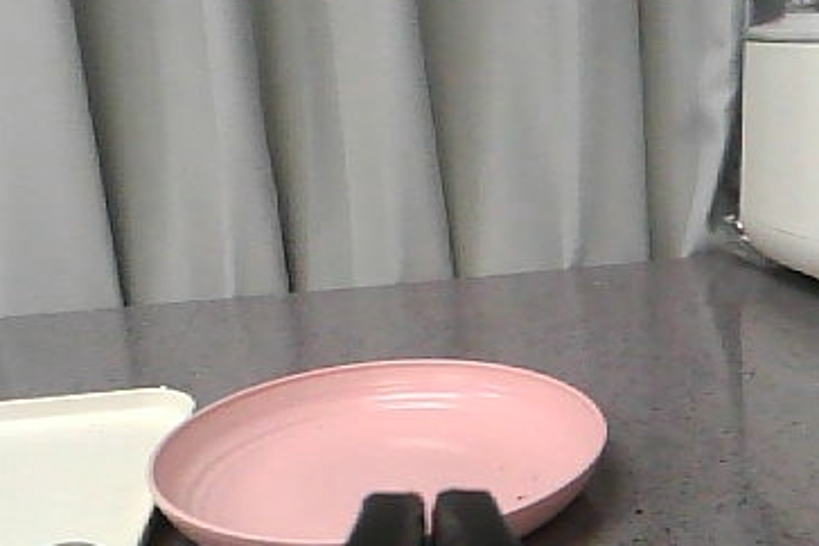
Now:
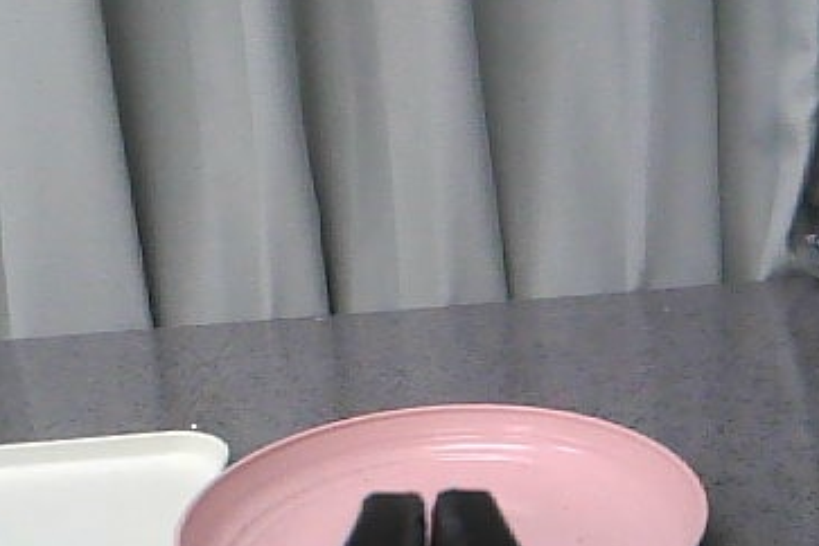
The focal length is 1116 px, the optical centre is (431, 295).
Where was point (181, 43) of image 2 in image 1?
[147, 42]
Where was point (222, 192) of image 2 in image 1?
[187, 180]
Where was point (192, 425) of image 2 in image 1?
[162, 384]
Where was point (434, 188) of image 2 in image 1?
[384, 175]
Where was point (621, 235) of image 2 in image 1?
[557, 218]
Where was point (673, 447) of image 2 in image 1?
[590, 396]
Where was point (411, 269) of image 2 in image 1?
[364, 250]
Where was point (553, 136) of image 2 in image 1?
[494, 126]
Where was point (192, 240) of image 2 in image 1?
[160, 225]
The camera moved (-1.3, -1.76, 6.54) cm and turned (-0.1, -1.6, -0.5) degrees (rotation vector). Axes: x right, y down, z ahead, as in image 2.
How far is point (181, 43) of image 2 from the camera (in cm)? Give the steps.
In image 1: (147, 42)
Lens distortion: small
Corrected for the turn = (147, 42) rotated by (0.1, 1.6, 0.5) degrees = (182, 39)
Disparity in y = 39 - 43 = -4 px, too small to triangulate
Estimated depth ≈ 76.7 cm
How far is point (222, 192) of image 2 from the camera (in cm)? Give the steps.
In image 1: (187, 180)
Lens distortion: small
Corrected for the turn = (187, 180) rotated by (0.1, 1.6, 0.5) degrees = (220, 177)
Disparity in y = 177 - 192 = -15 px
Pixels from centre = 177 - 295 = -118 px
Depth = (focal length × move down - pixels from centre × move ahead) / disparity = (1116 × (-1.76) - (-118) × 6.54) / (-15) = (-1964.16 - (-771.72)) / (-15) = -1192.44 / (-15) = 79.5 cm
